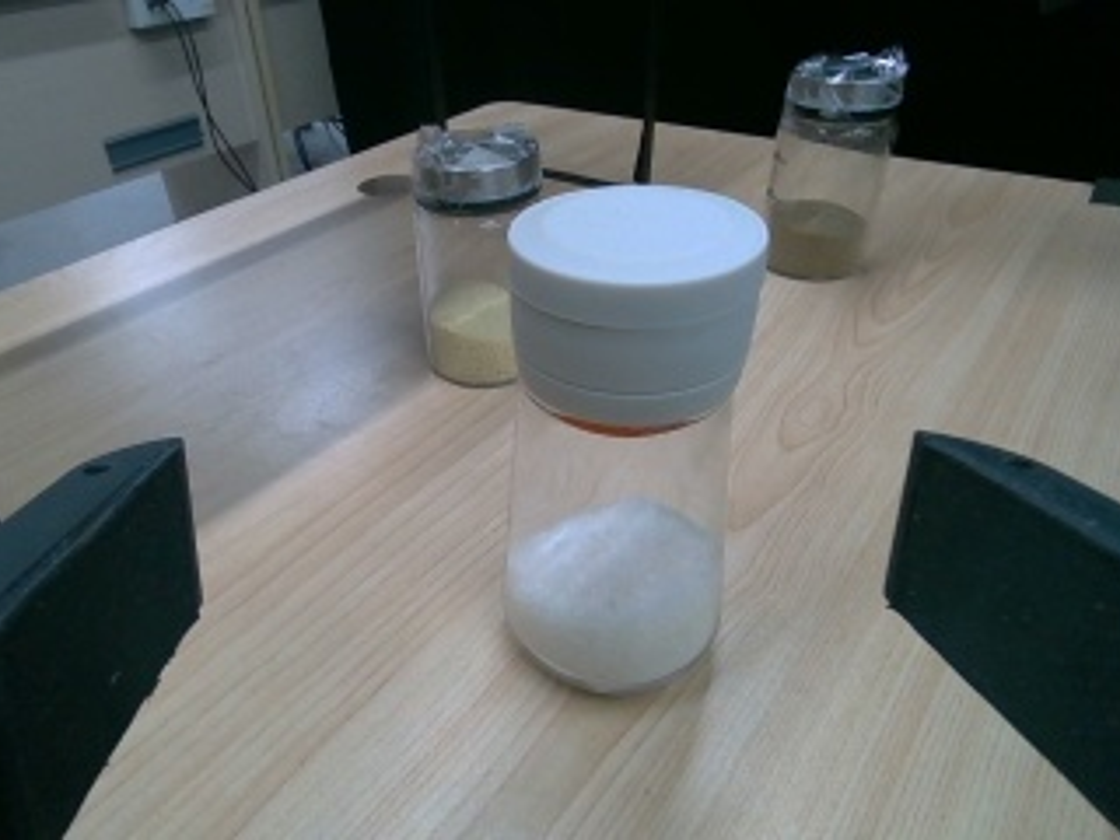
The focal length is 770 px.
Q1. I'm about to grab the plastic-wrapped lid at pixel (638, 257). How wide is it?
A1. About 6.1 cm across.

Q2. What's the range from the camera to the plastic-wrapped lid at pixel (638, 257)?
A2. I'd estimate 18.7 cm.

